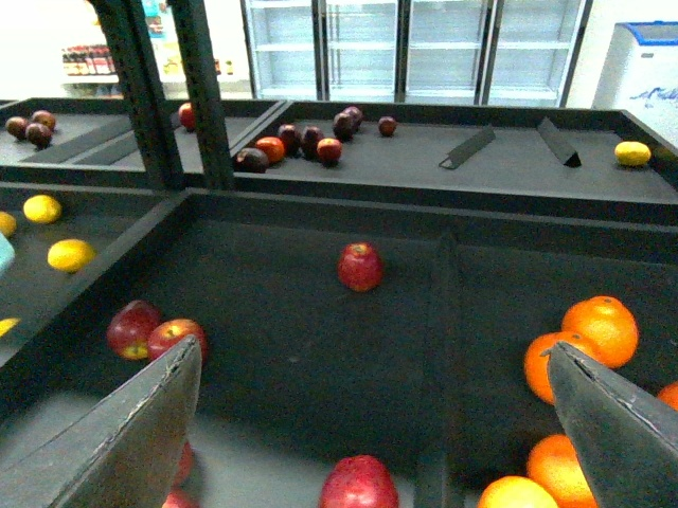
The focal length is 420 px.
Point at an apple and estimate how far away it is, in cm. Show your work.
Position in the image: (360, 266)
Edges: (360, 242), (360, 291)
Span in pixels = 291 − 242 = 49 px
Actual span ≈ 8.7 cm
Depth = focal length × actual span ÷ span in pixels = 420 × 8.7 ÷ 49 = 74.6 cm
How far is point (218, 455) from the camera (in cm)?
50.6
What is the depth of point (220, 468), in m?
0.493
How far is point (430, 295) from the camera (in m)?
0.747
